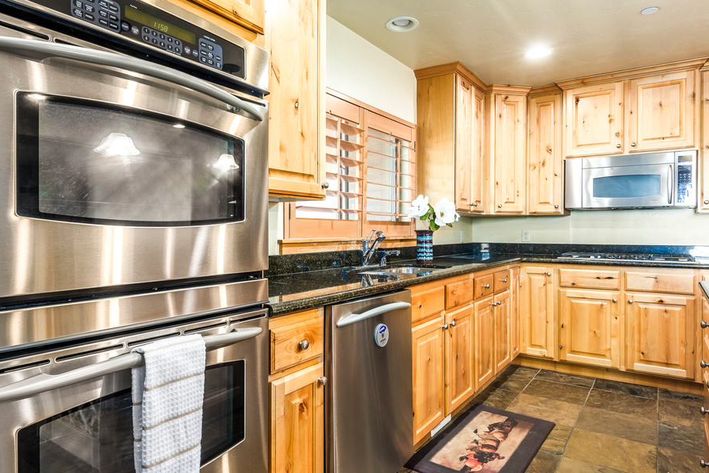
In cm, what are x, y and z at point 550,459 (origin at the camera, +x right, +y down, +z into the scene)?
(100, 114, 223)

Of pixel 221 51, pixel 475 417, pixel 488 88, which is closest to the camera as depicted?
pixel 221 51

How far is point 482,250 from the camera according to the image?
443 centimetres

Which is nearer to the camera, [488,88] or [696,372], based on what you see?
[696,372]

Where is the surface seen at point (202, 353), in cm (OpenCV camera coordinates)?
(-37, 28, 103)

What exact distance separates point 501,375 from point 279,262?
89.7 inches

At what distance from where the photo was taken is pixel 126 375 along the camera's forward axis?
935mm

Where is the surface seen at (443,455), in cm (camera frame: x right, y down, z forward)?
(46, 114, 226)

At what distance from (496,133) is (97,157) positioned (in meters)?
3.72

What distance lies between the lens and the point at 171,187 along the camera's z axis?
102 centimetres

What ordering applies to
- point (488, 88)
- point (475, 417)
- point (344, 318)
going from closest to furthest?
point (344, 318) < point (475, 417) < point (488, 88)

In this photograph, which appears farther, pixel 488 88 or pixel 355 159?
pixel 488 88

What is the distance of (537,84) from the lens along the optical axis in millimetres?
3935

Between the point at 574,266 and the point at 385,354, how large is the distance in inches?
95.5

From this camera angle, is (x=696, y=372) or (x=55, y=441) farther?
(x=696, y=372)

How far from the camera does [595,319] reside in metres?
3.50

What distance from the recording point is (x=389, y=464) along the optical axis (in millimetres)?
1856

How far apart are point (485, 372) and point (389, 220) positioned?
125 cm

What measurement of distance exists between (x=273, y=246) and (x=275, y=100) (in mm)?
850

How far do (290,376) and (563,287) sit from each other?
292 cm

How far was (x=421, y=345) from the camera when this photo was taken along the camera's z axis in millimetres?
2172

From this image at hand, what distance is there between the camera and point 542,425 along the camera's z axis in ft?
8.49

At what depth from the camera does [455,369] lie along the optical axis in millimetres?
2543
